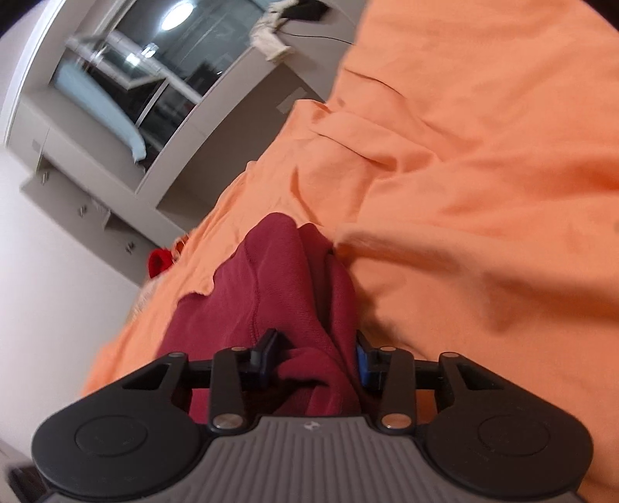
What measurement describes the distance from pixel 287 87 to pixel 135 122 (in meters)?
1.383

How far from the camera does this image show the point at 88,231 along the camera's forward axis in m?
1.800

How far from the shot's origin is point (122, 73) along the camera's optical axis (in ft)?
4.323

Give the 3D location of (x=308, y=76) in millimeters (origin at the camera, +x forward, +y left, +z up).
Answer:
(1337, 45, 1095)

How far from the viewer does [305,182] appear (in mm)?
304

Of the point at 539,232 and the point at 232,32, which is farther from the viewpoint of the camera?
the point at 232,32

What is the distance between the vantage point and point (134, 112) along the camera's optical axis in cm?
186.8

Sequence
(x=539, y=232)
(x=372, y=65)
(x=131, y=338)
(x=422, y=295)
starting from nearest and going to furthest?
(x=539, y=232), (x=422, y=295), (x=372, y=65), (x=131, y=338)

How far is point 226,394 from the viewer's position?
70 mm

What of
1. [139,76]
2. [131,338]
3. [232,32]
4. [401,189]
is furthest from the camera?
[232,32]

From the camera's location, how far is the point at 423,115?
0.707 ft

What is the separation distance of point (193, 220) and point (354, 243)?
2.228m

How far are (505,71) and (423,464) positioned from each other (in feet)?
0.772

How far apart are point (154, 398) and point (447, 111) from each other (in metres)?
0.262

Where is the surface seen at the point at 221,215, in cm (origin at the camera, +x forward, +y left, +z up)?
(60.5, 21.1, 12.6)

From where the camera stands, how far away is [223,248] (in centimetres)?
46.7

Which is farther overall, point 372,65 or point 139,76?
point 139,76

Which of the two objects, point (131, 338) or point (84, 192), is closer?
point (131, 338)

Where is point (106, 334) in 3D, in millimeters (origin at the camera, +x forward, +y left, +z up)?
(1627, 1515, -443)

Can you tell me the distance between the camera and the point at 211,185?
2268 millimetres

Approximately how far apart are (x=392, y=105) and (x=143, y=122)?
2.681 metres

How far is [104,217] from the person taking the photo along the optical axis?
6.470 ft

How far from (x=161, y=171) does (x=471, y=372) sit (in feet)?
6.862
